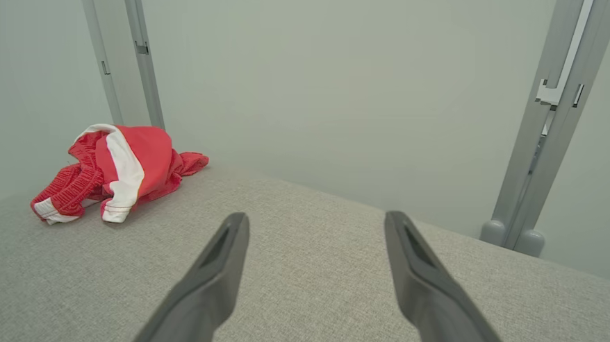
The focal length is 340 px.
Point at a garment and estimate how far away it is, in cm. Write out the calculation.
Position in the image: (129, 168)
Opposite edges: (37, 214), (168, 136)
Apparent size = √((168 − 37)² + (214 − 136)²) = 152 px
Actual size ≈ 17.9 cm
Distance = focal length × actual size / apparent size = 340 × 17.9 / 152 = 40.0 cm
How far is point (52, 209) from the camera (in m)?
0.367
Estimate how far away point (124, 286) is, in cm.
29.6
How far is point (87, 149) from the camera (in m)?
0.474
